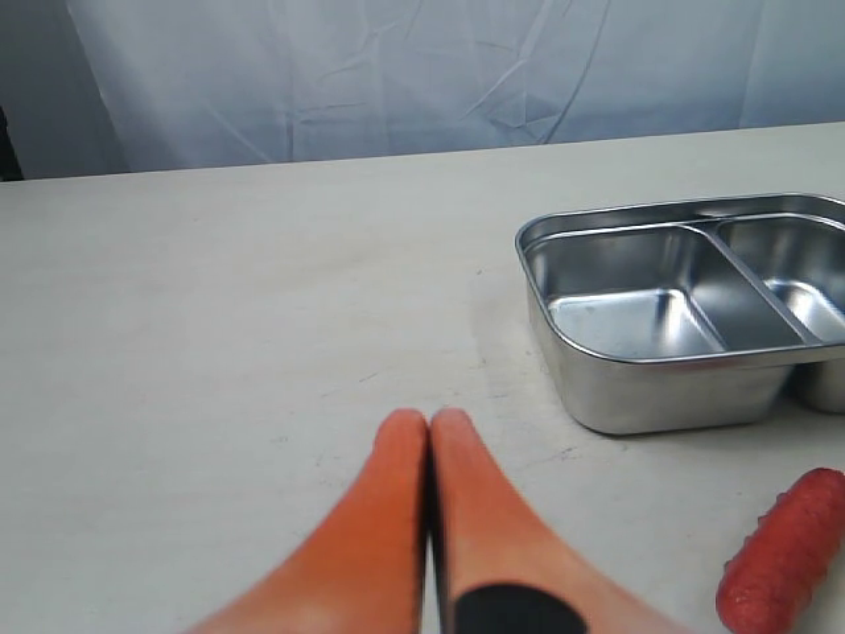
**I need to line up with the steel lunch box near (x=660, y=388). How far sideways, in meters?**
0.112 m right

